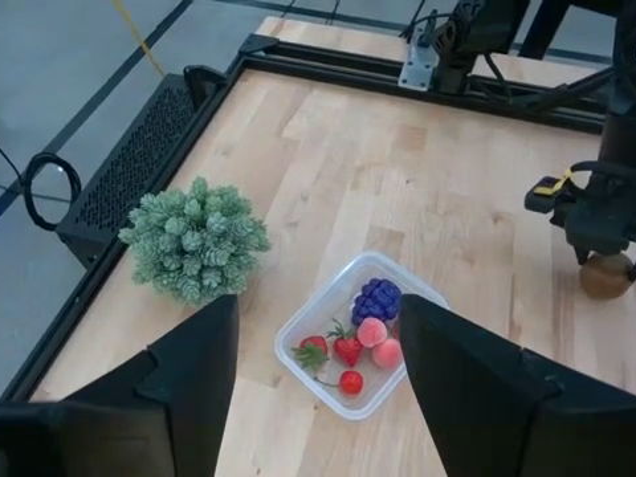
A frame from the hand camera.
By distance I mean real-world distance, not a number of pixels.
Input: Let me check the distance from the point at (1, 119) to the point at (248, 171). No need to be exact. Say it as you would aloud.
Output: one hundred ninety-eight centimetres
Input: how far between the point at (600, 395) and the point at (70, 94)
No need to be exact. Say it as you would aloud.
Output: two hundred fifty centimetres
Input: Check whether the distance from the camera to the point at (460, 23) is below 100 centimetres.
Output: yes
